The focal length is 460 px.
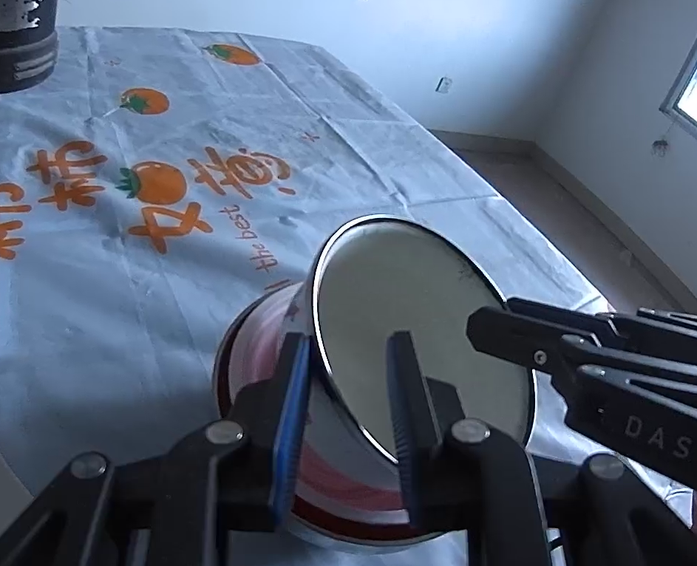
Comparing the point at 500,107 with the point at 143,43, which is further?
the point at 500,107

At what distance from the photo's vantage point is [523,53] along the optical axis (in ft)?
8.097

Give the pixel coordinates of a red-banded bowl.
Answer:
[274,334]

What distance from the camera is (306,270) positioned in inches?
12.20

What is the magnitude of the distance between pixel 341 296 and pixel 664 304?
9.864ft

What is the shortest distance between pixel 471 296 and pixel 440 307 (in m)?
0.016

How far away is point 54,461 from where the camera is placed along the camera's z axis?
0.160m

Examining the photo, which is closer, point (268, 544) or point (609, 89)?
point (268, 544)

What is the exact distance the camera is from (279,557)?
171 mm

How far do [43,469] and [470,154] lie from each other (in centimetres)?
300.8

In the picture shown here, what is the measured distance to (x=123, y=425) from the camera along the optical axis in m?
0.188

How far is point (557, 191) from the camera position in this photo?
298.4 cm

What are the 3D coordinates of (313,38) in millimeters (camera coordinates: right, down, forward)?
(-160, -1079, 1790)

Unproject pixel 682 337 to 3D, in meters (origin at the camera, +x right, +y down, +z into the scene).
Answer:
(0.132, 0.026, 0.143)

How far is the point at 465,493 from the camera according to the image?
0.240 ft

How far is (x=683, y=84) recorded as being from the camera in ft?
7.223

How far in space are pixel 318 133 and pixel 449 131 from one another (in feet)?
7.963

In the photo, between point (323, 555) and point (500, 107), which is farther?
point (500, 107)
